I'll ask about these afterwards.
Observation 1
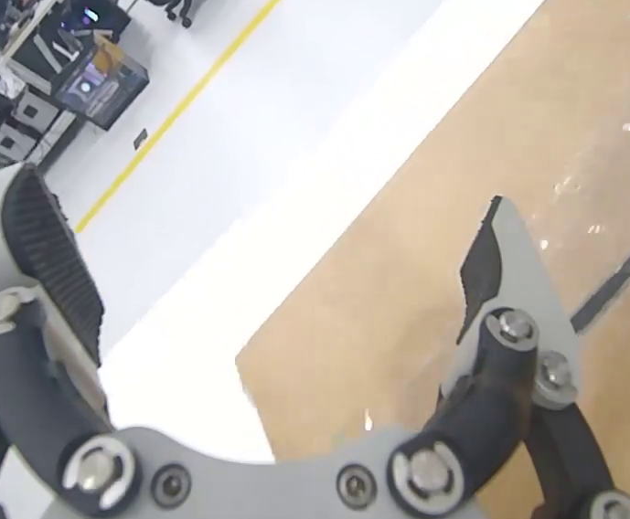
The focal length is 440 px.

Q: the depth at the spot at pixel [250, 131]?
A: roughly 68.6 inches
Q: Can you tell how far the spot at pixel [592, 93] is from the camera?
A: roughly 8.1 inches
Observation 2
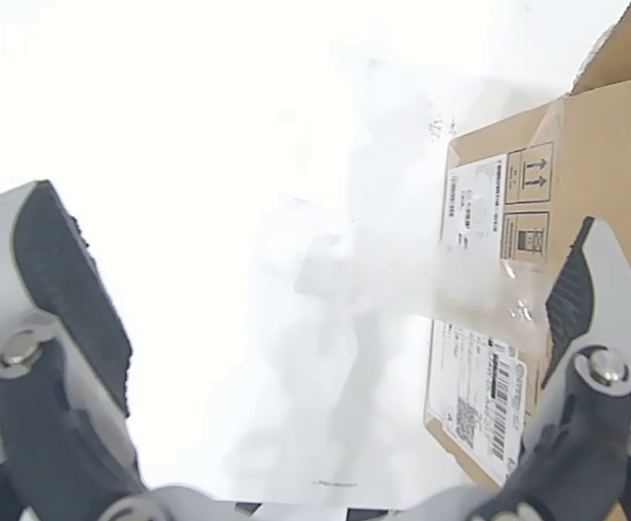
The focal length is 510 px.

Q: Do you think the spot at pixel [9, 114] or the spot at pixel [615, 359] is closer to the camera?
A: the spot at pixel [615, 359]
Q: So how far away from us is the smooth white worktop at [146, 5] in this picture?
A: roughly 14.5 inches
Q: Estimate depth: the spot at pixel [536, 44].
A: roughly 16.5 inches
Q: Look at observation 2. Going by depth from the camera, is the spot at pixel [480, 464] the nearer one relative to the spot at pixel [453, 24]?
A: yes
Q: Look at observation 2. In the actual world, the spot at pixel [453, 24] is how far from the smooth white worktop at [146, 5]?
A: roughly 9.8 inches
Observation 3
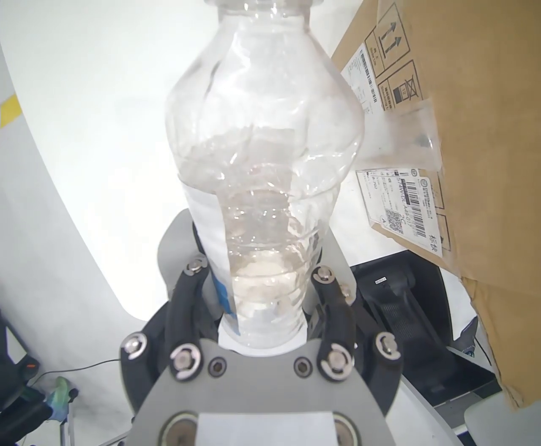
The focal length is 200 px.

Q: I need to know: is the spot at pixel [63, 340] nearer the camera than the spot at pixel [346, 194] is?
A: no
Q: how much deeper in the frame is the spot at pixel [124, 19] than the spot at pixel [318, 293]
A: roughly 6.1 inches
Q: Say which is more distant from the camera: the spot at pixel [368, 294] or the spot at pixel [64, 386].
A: the spot at pixel [64, 386]
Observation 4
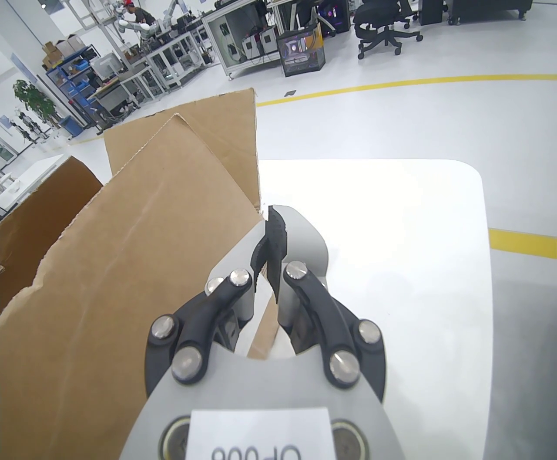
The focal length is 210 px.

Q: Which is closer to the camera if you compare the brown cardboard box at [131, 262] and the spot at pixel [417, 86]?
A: the brown cardboard box at [131, 262]
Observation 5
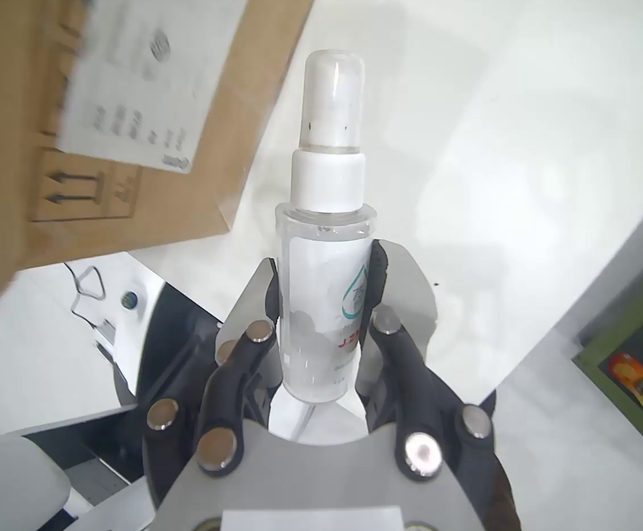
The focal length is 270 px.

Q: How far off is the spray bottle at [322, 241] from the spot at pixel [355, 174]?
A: roughly 1.1 inches
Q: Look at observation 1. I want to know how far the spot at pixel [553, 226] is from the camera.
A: roughly 8.0 inches
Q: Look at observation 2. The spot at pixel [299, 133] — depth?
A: roughly 15.5 inches
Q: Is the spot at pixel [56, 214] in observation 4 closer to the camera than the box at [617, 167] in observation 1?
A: no
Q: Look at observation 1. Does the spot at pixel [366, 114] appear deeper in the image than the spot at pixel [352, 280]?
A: yes
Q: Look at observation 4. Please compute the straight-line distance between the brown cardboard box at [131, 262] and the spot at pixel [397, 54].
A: roughly 115.3 inches
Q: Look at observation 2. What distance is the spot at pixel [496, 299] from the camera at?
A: roughly 12.3 inches
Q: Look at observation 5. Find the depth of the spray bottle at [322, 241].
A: roughly 3.9 inches
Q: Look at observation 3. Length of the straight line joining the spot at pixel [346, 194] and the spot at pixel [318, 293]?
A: roughly 9.9 inches
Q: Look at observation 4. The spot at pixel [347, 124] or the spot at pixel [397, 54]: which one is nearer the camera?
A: the spot at pixel [347, 124]
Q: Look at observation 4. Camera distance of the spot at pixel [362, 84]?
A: roughly 74.3 inches
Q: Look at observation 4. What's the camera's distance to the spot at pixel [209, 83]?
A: roughly 144.2 inches
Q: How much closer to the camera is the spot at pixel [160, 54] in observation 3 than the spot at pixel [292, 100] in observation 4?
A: 75.3 inches
